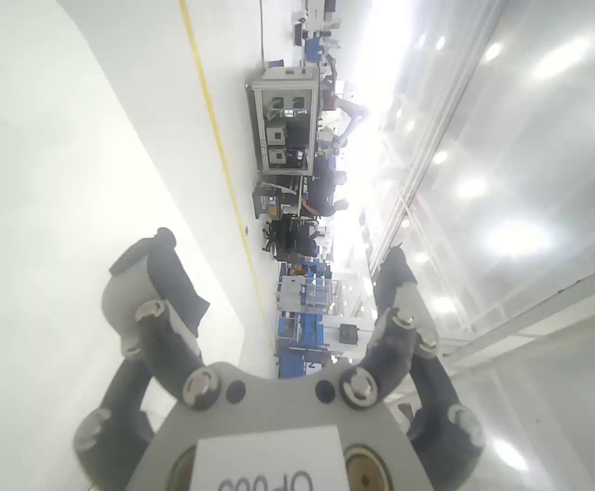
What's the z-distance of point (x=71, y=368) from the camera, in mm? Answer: 233
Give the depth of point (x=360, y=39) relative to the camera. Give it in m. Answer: 5.054
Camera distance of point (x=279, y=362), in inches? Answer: 249.1
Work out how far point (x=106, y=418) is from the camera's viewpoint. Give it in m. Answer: 0.064
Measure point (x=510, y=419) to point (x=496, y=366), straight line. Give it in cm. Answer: 71.4
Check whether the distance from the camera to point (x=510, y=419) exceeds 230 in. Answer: Nope
